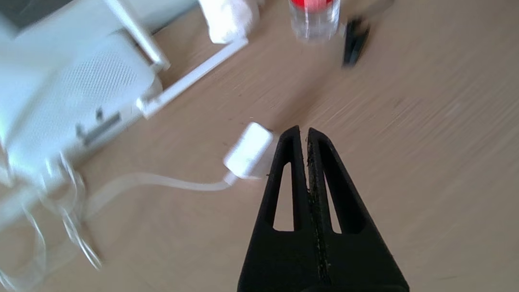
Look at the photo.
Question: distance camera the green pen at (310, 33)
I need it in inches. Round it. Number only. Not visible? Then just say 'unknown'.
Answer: unknown

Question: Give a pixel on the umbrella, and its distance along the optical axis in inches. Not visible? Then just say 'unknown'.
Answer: unknown

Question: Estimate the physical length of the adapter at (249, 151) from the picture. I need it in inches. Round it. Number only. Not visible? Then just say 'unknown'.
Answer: 2

